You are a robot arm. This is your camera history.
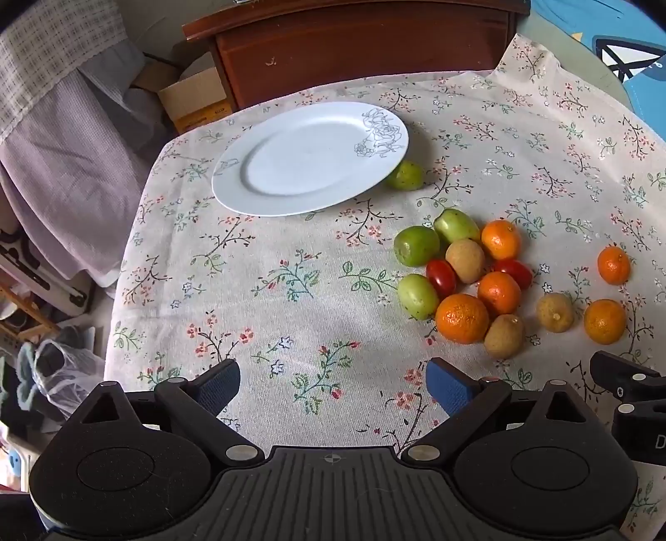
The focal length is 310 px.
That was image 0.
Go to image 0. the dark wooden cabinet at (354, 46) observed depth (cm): 33.4
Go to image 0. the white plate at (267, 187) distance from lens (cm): 28.5
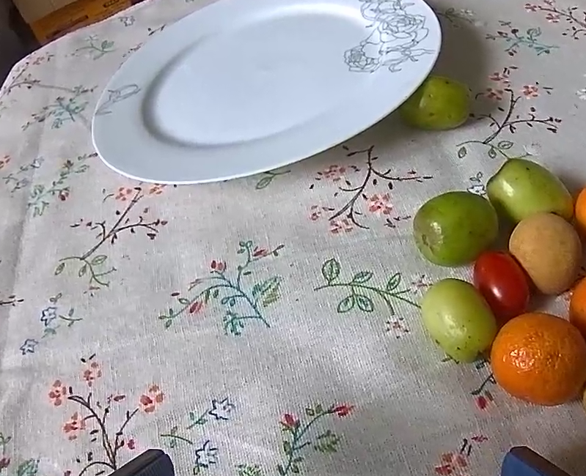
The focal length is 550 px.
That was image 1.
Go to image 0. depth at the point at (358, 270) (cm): 22.7
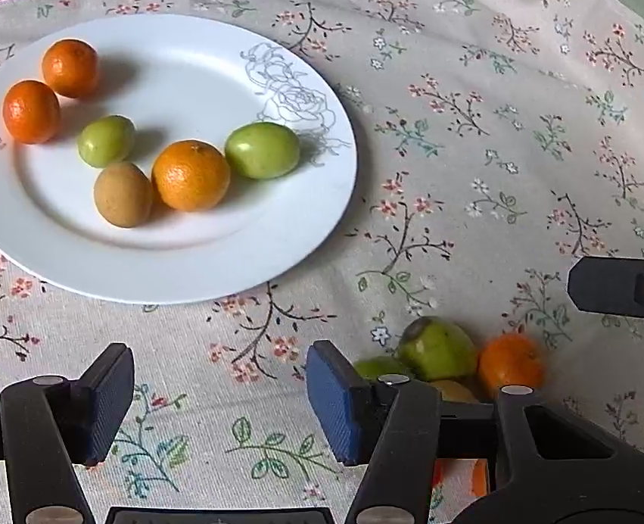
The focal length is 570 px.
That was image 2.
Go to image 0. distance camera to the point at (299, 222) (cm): 26.5
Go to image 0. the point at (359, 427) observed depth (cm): 17.1
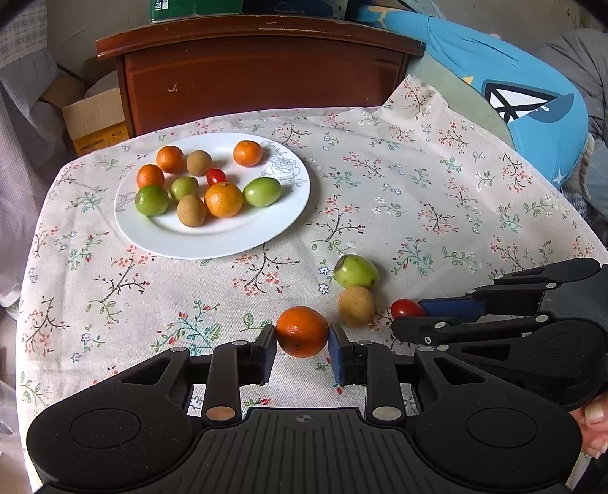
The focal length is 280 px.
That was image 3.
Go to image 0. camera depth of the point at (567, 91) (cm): 26.5
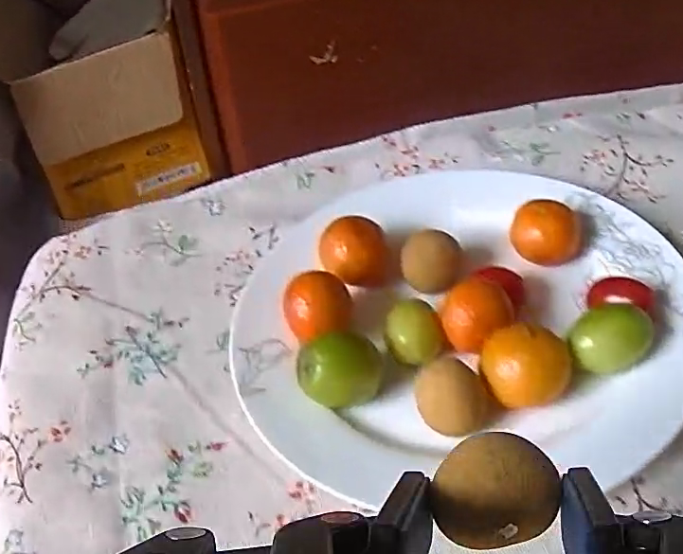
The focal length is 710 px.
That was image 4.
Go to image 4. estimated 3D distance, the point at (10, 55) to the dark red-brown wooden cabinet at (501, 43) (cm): 38.6
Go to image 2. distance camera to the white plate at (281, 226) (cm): 26.0
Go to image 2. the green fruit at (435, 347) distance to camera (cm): 22.6
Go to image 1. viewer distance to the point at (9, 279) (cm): 26.4
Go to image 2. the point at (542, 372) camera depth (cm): 23.4
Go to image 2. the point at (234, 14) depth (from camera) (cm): 34.9
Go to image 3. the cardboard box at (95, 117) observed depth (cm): 35.2
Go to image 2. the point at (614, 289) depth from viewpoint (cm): 17.6
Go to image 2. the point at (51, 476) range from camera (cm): 6.6
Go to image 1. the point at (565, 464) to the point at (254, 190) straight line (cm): 18.4
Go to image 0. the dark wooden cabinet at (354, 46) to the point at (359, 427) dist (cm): 44.8
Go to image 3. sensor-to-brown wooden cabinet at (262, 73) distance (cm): 33.6
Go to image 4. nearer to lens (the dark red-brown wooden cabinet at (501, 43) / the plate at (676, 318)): plate
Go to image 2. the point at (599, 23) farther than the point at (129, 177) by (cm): 15.6
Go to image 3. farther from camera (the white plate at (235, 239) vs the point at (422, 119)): point at (422, 119)
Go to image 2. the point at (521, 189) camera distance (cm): 33.3
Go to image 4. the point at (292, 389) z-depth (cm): 28.5
